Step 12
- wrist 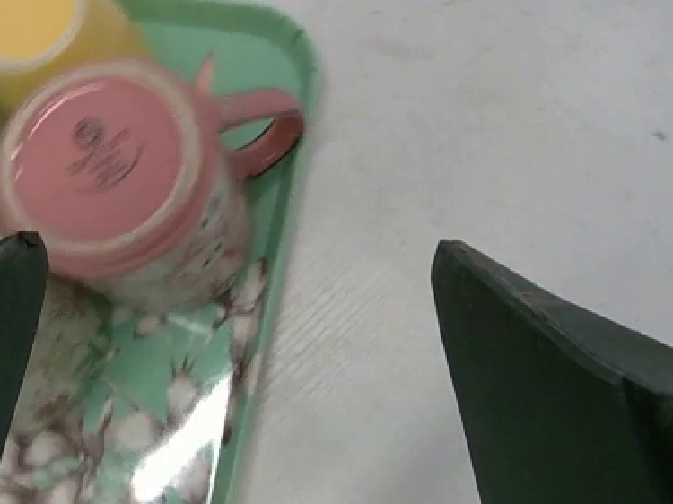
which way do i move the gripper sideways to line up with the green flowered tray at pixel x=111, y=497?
Left
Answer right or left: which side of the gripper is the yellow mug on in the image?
Left
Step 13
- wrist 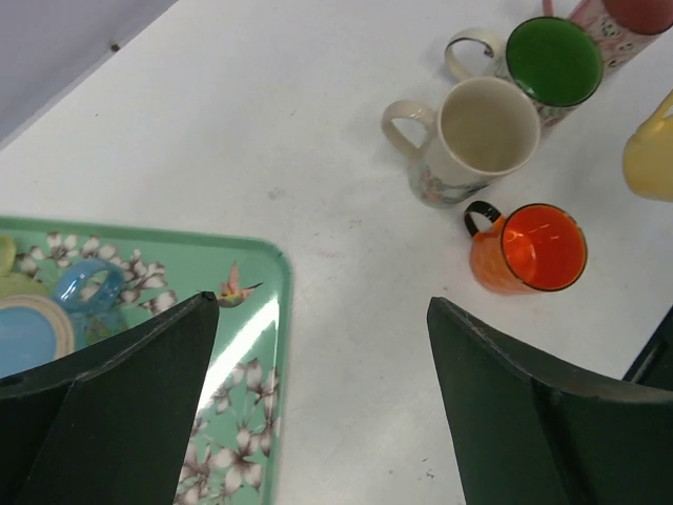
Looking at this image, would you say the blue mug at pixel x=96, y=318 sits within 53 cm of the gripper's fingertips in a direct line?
Yes
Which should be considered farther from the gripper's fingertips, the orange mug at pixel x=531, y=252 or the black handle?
The orange mug
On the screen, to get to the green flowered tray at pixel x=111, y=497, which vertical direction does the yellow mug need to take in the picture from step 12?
Down
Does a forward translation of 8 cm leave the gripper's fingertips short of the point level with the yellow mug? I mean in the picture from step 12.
Yes
